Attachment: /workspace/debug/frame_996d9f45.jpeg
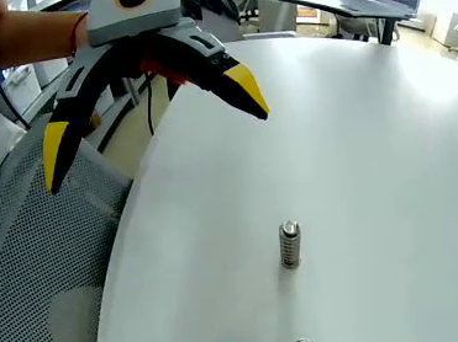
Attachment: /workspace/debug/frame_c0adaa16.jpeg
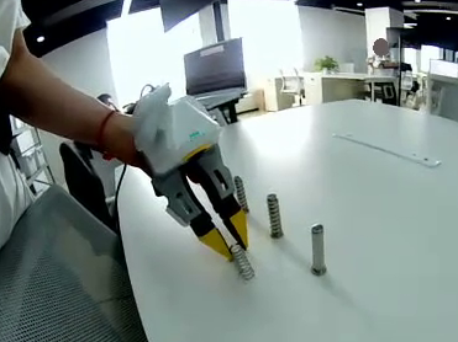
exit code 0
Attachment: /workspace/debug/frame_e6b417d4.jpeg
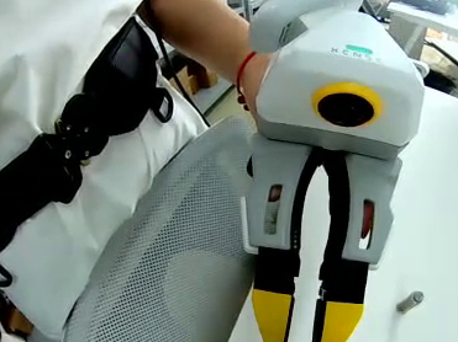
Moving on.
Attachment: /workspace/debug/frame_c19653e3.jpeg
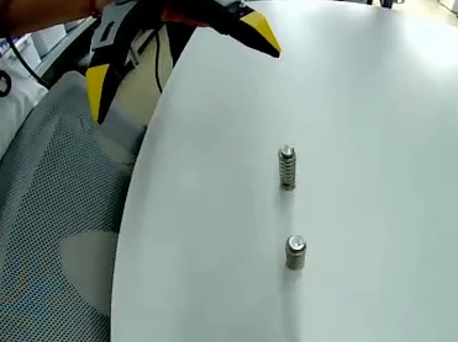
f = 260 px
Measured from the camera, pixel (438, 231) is 203 millimetres away.
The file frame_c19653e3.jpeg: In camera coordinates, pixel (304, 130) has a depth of 308 millimetres.
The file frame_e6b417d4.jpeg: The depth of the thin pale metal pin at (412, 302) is 202 millimetres.
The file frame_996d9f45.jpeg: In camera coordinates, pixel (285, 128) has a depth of 344 millimetres.
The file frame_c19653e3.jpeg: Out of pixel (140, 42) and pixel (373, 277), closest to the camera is pixel (373, 277).
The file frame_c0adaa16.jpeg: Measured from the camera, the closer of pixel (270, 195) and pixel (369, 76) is pixel (270, 195).
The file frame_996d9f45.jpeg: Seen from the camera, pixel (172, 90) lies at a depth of 1070 millimetres.
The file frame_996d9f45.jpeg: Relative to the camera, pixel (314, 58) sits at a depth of 510 millimetres.
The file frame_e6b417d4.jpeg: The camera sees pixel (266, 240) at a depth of 126 millimetres.
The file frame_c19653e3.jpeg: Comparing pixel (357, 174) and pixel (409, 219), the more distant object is pixel (357, 174).
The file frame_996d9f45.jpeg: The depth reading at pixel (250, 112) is 197 millimetres.
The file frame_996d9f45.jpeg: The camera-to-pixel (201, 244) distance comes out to 245 millimetres.
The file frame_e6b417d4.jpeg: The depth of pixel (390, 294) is 252 millimetres.
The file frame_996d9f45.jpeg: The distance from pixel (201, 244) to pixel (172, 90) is 952 millimetres.
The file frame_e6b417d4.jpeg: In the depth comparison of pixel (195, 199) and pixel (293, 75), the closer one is pixel (293, 75).
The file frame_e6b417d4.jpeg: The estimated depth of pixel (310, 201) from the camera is 375 millimetres.
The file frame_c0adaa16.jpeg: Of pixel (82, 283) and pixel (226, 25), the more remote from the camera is pixel (226, 25).
